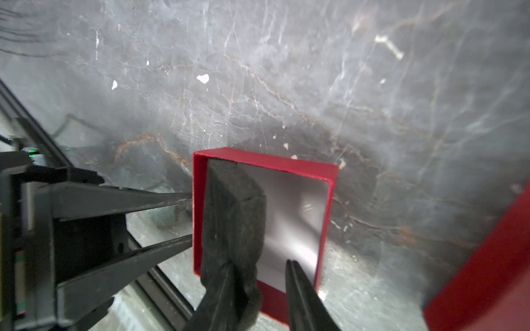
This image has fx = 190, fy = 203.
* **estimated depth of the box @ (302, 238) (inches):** 4.8
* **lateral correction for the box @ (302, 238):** right
